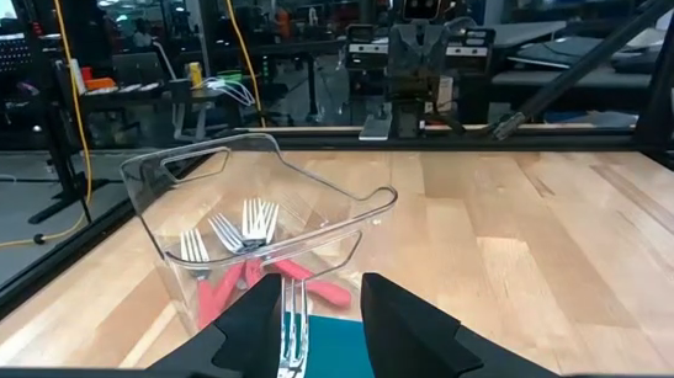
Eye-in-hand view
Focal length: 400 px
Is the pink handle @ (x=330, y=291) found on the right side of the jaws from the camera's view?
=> yes
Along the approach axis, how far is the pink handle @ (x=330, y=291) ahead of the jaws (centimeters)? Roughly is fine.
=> 21 cm
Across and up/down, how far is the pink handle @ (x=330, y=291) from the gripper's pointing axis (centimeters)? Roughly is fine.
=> right by 3 cm; down by 12 cm
